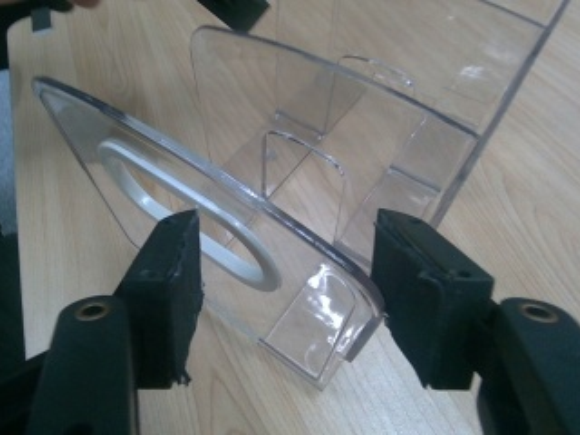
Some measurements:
pixel (x=290, y=399) depth from viewpoint:
207mm
farther of pixel (x=504, y=318) and pixel (x=537, y=281):
Pixel (x=537, y=281)
closer to viewer pixel (x=555, y=64) vs pixel (x=477, y=214):
Pixel (x=477, y=214)
